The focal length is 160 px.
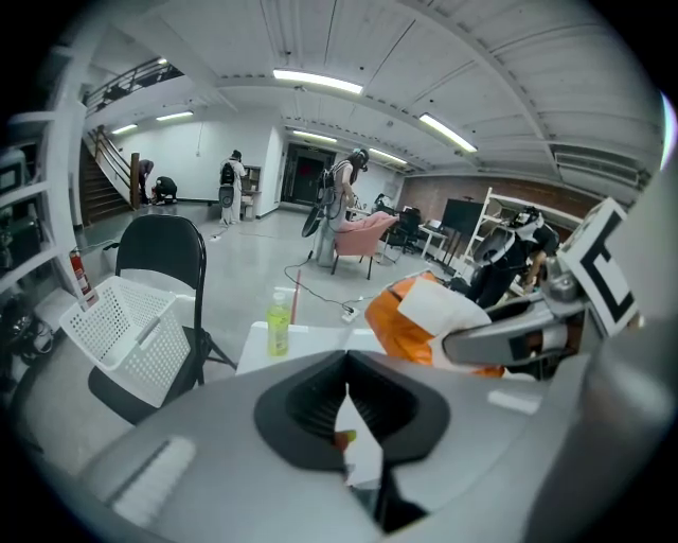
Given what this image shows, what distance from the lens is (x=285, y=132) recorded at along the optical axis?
148.51 inches

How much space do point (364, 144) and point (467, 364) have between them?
5.361 m

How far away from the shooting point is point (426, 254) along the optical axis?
4.368 metres

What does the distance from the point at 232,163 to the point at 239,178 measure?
1.062ft

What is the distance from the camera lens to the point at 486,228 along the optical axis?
8.484 ft

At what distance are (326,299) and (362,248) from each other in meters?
0.783

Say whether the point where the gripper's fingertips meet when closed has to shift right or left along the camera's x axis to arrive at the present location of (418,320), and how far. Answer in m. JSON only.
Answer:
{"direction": "right", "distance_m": 0.055}

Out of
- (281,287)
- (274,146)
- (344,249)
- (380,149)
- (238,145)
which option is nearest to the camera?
(281,287)

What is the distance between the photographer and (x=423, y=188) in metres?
4.867

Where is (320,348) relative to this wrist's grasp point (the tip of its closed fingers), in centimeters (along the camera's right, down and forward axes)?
(-8.9, 21.1, 40.3)

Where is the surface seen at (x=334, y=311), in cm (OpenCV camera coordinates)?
(-8.7, 34.7, 135.8)

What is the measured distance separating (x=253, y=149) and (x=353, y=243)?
3.526 meters

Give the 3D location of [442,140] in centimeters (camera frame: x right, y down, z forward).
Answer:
(192.6, -257.7, 231.2)

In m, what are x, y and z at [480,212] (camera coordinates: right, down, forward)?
(2.803, -1.212, 2.588)

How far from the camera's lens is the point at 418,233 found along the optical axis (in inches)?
167.02

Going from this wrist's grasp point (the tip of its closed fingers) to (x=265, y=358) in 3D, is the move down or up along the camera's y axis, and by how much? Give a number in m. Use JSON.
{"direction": "down", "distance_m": 0.214}

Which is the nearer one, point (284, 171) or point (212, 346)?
point (212, 346)

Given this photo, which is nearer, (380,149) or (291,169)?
(380,149)

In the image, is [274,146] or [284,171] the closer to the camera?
[274,146]

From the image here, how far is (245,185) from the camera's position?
10.307ft

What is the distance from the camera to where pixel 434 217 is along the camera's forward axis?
14.133 ft

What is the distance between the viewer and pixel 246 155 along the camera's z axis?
290.4 centimetres

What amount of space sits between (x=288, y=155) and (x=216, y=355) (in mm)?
5871

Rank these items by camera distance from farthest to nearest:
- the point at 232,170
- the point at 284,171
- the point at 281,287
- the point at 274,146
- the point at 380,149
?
the point at 284,171 → the point at 380,149 → the point at 274,146 → the point at 232,170 → the point at 281,287

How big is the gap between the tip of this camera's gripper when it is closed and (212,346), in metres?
0.605

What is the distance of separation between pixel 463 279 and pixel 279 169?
577.8 cm

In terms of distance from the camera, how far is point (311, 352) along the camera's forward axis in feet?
1.607
